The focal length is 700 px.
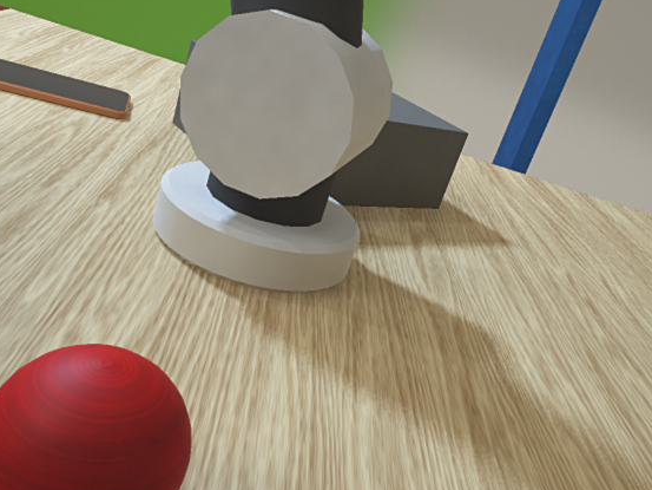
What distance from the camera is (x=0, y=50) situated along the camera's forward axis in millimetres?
749

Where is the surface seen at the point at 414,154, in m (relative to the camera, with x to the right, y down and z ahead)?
(0.084, -0.086, 0.661)

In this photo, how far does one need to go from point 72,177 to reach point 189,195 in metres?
0.111

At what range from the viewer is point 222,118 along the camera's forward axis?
16.47 inches

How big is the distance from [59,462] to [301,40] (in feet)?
0.870

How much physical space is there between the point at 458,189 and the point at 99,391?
66.0 cm

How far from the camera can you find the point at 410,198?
690 millimetres

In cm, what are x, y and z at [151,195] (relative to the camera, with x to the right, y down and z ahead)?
(-12.8, -3.7, 52.6)

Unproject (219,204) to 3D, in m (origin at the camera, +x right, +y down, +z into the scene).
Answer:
(-0.068, -0.026, 0.455)

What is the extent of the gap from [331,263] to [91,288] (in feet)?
0.488

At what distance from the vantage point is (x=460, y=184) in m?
0.848

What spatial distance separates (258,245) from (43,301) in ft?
0.409

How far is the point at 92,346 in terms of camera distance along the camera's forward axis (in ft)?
0.759

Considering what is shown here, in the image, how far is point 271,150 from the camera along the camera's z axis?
0.416 metres

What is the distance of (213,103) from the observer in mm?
417

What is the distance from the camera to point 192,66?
0.414m

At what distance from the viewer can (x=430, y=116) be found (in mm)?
711

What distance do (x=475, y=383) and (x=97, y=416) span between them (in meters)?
0.265
